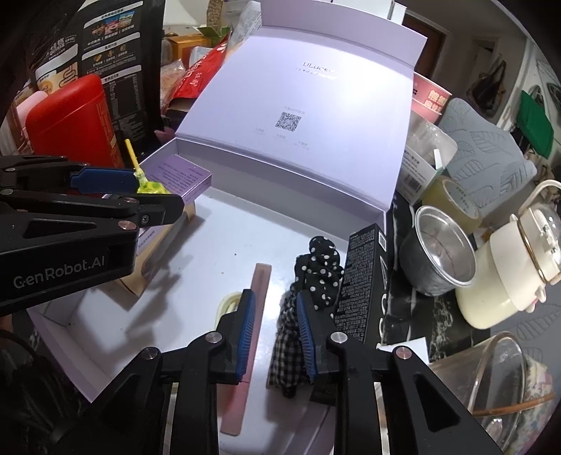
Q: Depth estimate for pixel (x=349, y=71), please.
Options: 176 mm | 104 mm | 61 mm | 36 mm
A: 176 mm
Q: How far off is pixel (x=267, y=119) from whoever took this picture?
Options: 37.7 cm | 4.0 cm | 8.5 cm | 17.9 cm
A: 17.9 cm
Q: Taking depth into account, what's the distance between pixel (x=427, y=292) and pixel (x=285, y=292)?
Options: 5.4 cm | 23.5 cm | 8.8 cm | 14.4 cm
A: 14.4 cm
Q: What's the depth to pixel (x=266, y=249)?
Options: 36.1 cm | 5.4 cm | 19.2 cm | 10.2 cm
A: 19.2 cm
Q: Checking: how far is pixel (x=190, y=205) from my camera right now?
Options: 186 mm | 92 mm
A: 186 mm
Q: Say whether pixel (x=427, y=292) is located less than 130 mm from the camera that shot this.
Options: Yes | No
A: No
